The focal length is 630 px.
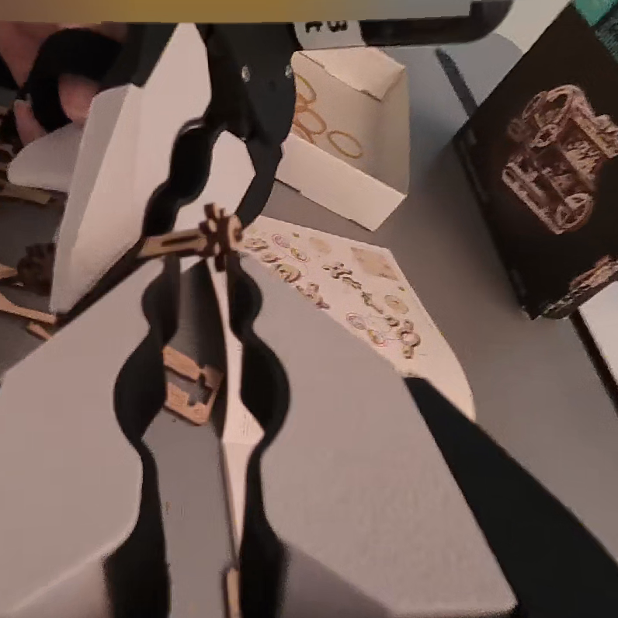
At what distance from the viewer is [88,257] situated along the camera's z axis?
15.1cm

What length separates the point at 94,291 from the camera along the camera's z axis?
0.503 ft

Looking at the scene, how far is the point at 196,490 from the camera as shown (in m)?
0.24

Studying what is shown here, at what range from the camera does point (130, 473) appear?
0.08 meters

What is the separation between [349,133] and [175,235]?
348mm

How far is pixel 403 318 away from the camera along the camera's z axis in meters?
0.36

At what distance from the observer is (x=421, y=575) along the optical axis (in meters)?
0.07

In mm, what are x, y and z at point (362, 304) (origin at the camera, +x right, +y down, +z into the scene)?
(27, -2, 350)

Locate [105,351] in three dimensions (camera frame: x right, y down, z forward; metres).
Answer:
(-0.033, 0.007, 0.097)

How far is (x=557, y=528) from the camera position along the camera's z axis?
0.256 feet

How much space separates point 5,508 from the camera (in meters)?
0.07

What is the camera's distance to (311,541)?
0.07 metres

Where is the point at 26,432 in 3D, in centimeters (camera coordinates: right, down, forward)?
(-3.9, 1.7, 8.1)
